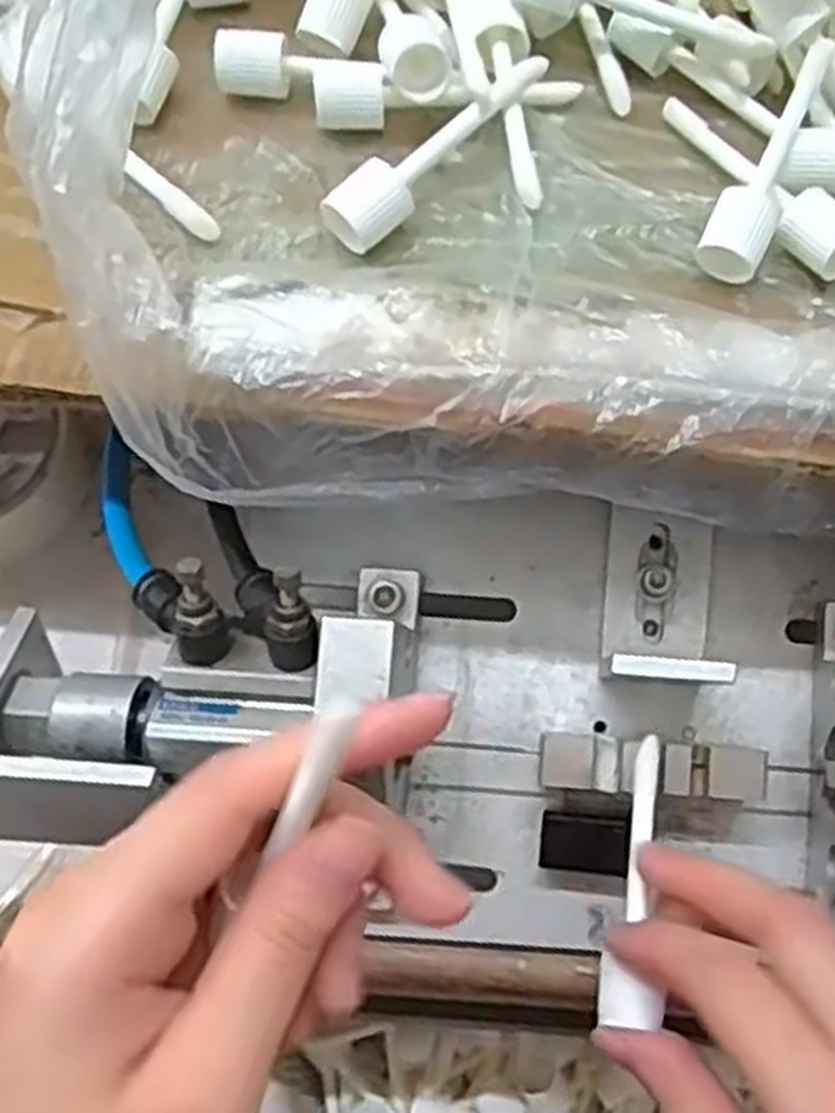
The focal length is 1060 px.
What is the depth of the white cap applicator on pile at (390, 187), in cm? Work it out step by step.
Edges: (334, 237), (540, 56)
Actual size ≈ 8.1 cm
Apparent size = √((540 - 334)² + (237 - 56)²) = 274 px
Depth = focal length × actual size / apparent size = 1060 × 8.1 / 274 = 31.3 cm
